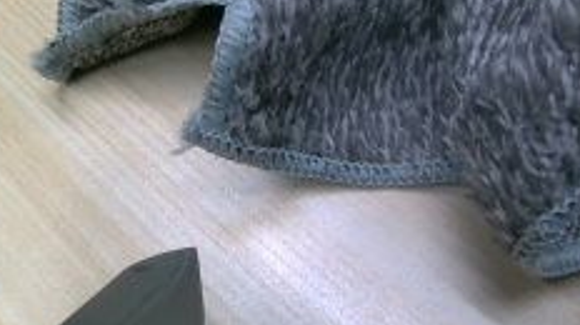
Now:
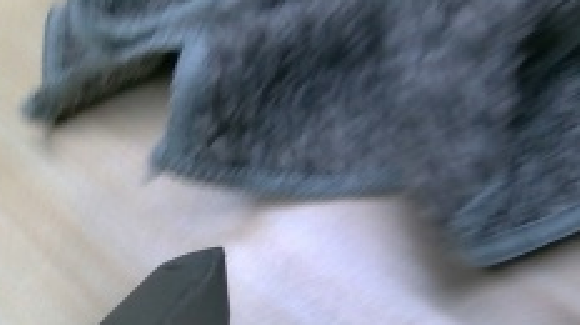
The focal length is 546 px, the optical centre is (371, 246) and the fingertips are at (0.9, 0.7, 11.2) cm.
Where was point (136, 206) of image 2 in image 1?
[157, 178]
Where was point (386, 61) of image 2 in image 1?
[442, 41]
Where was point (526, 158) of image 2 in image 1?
out of view
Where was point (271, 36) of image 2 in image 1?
[324, 1]
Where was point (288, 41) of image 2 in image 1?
[343, 8]
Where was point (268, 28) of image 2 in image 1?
out of view
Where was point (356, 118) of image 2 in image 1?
[405, 101]
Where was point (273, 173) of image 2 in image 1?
[314, 154]
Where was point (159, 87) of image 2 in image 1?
[185, 48]
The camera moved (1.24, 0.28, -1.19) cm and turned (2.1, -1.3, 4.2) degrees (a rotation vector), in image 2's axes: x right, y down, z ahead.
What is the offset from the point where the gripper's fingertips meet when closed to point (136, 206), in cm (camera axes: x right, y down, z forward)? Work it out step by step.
Same point in image 1: (157, 178)
Lens distortion: small
Corrected for the turn = (157, 178) rotated by (-2.1, 1.3, -4.2) degrees = (168, 214)
Parallax in x = 168 - 136 = 32 px
Pixels from centre = 168 - 371 = -203 px
Depth = (focal length · move right - pixels from centre · move ahead) / parallax = (546 · 1.24 - (-203) · (-1.19)) / 32 = (677.04 - 241.57) / 32 = 435.47 / 32 = 13.6 cm
Right of the camera = (x - centre x) · depth / focal length = (136 - 371) · 13.6 / 546 = -5.9 cm
Down from the camera = (y - centre y) · depth / focal length = (206 - 246) · 13.6 / 546 = -1.0 cm
Offset = (right, down, depth) - fingertips = (-5.9, -1.0, 13.6) - (0.9, 0.7, 11.2) = (-6.8, -1.7, 2.4) cm
Would the fingertips close on that exact spot? no
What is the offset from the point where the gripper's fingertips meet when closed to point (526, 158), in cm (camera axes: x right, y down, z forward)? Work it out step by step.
Same point in image 1: out of view, so can't triangulate
Depth ≈ 12.5 cm
Right of the camera = (x - centre x) · depth / focal length = (526 - 371) · 12.5 / 546 = 3.5 cm
Down from the camera = (y - centre y) · depth / focal length = (158 - 246) · 12.5 / 546 = -2.0 cm
Offset = (right, down, depth) - fingertips = (3.5, -2.0, 12.5) - (0.9, 0.7, 11.2) = (2.6, -2.7, 1.3) cm
Would the fingertips close on that exact spot? no
